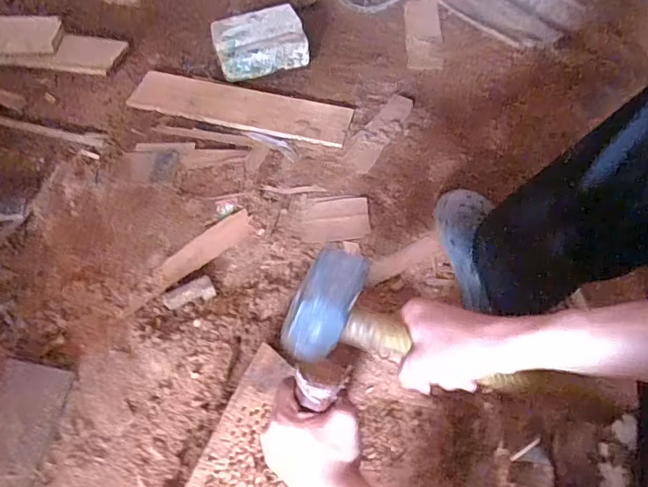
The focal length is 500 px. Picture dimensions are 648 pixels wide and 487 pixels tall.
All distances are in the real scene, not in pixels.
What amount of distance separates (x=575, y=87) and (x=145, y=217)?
35.58 inches

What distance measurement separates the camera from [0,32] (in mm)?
998

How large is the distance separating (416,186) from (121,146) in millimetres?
526

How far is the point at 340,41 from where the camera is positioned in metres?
1.056

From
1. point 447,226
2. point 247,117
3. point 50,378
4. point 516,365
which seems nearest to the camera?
point 516,365

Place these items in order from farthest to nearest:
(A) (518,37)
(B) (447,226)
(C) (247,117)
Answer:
(A) (518,37) > (C) (247,117) > (B) (447,226)

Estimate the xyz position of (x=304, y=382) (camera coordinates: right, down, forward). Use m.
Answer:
(-0.016, 0.112, 0.399)

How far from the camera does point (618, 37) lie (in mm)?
1188

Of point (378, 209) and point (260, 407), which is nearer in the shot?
point (260, 407)

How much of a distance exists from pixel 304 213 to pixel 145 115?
0.373m

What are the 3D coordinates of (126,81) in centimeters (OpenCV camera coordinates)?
(-39.3, -32.2, 97.6)

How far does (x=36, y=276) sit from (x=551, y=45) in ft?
3.545

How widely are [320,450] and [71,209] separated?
24.49 inches

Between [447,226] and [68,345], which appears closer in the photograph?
[68,345]

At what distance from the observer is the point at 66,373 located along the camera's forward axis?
0.617m

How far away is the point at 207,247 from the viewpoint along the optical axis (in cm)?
76.4

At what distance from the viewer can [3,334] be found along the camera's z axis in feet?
2.173

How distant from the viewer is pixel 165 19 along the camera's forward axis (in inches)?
46.60

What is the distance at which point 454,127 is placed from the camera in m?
0.936

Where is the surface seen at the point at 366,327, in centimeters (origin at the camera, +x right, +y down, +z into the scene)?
(3.4, 6.7, 40.2)

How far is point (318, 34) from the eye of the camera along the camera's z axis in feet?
3.488

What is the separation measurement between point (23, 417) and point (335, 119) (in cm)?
67.0

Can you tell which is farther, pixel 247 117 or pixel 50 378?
pixel 247 117
